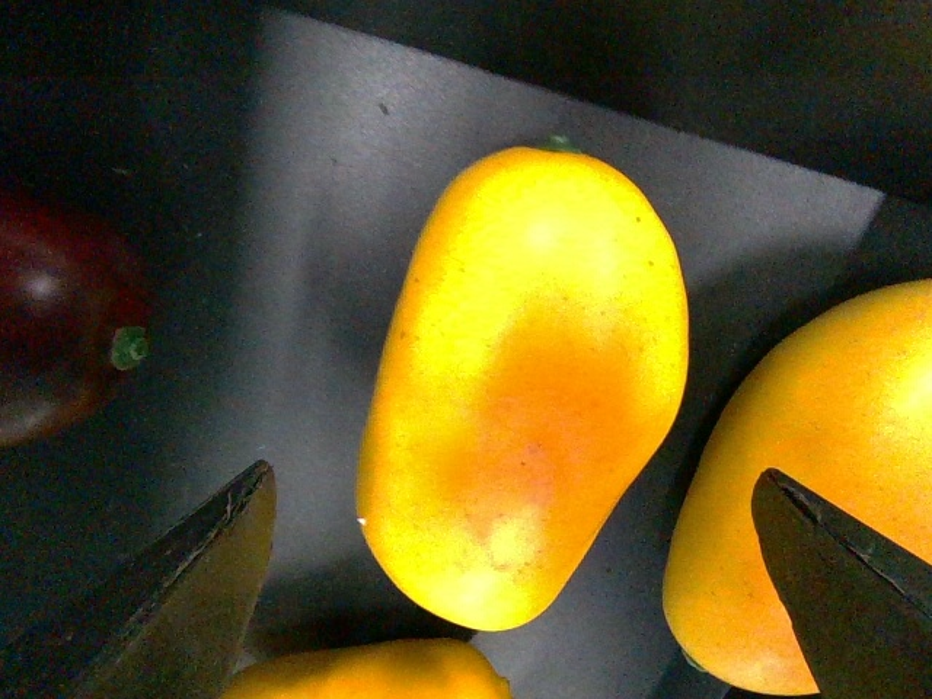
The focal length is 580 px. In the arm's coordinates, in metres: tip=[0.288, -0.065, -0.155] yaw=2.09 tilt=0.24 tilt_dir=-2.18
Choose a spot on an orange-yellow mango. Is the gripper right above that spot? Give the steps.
Orange-yellow mango: at (524, 379)
Spot straight below the gripper: (513, 455)
Gap right in the image: about 0.002 m
Gap up in the image: about 0.015 m
Image right, in the arm's axes = (cos(yaw), sin(yaw)) = (cos(2.09), sin(2.09)) = (-0.496, 0.868)
Image up, in the arm's axes = (-sin(yaw), cos(yaw)) = (-0.868, -0.496)
Move = gap right * image right + gap up * image up = 0.002 * (-0.496, 0.868) + 0.015 * (-0.868, -0.496) = (-0.014, -0.006) m
New position = tip + move = (0.288, -0.065) + (-0.014, -0.006) = (0.274, -0.071) m
Length of the move = sqrt((-0.014)^2 + (-0.006)^2) = 0.015 m
Lined up (within 0.02 m)? 0.015 < 0.02, so yes
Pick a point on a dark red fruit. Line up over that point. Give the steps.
Dark red fruit: at (51, 335)
Spot straight below the gripper: (513, 455)
Gap right in the image: about -0.088 m
Gap up in the image: about 0.021 m
Image right, in the arm's axes = (cos(yaw), sin(yaw)) = (cos(2.09), sin(2.09)) = (-0.496, 0.868)
Image up, in the arm's axes = (-sin(yaw), cos(yaw)) = (-0.868, -0.496)
Move = gap right * image right + gap up * image up = -0.088 * (-0.496, 0.868) + 0.021 * (-0.868, -0.496) = (0.025, -0.087) m
New position = tip + move = (0.288, -0.065) + (0.025, -0.087) = (0.313, -0.152) m
Length of the move = sqrt(0.025^2 + (-0.087)^2) = 0.091 m
Lined up before moving (within 0.02 m)? 0.091 >= 0.02, so no
